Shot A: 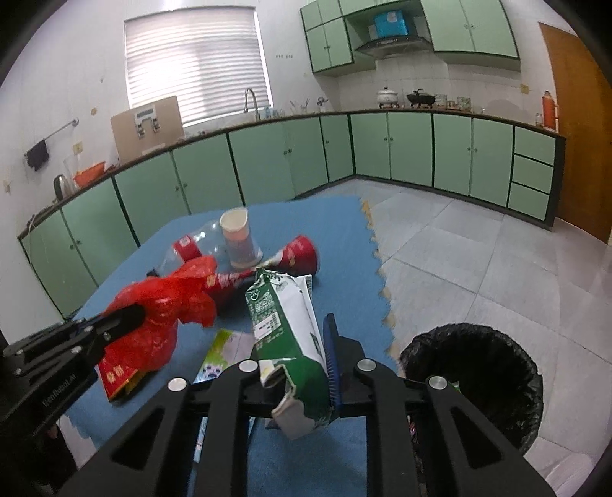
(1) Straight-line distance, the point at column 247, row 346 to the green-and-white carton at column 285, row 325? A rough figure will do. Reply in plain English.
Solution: The actual distance between the point at column 247, row 346 and the green-and-white carton at column 285, row 325 is close to 11 cm.
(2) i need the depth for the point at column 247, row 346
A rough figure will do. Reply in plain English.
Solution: Looking through the camera, the point at column 247, row 346 is about 18 cm away.
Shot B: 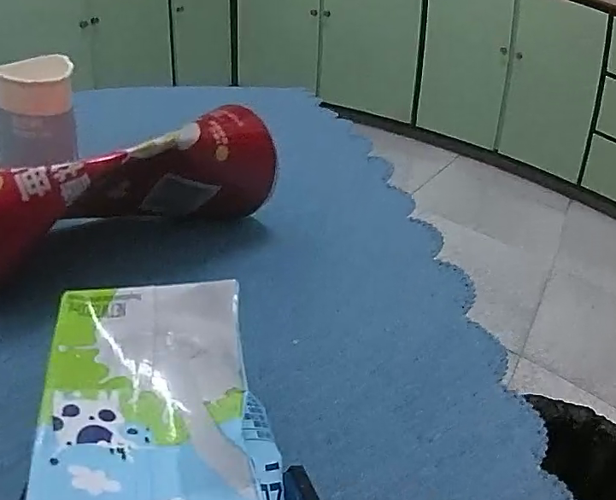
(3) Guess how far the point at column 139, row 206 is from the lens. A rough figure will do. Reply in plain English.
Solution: The picture puts the point at column 139, row 206 at a depth of 19 cm.
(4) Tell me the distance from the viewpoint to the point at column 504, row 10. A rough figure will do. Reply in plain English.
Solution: From the viewpoint of this photo, the point at column 504, row 10 is 175 cm away.
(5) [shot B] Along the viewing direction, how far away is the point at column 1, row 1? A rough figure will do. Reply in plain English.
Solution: The distance between the lens and the point at column 1, row 1 is 134 cm.
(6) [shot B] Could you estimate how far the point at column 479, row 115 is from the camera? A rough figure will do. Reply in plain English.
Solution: Looking through the camera, the point at column 479, row 115 is about 198 cm away.
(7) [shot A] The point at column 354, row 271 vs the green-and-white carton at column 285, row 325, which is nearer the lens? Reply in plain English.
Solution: In the depth comparison of the point at column 354, row 271 and the green-and-white carton at column 285, row 325, the closer one is the green-and-white carton at column 285, row 325.
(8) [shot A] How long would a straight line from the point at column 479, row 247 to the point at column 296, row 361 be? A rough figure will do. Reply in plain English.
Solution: As the crow flies, the point at column 479, row 247 to the point at column 296, row 361 is 144 cm.
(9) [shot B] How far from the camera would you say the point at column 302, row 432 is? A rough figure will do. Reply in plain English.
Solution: Relative to the camera, the point at column 302, row 432 sits at a depth of 14 cm.
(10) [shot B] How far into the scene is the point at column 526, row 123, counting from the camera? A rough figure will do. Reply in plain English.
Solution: The distance between the camera and the point at column 526, row 123 comes out to 189 cm.
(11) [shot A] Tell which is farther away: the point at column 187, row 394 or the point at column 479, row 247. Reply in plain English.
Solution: Of the point at column 187, row 394 and the point at column 479, row 247, the one sitting further away is the point at column 479, row 247.
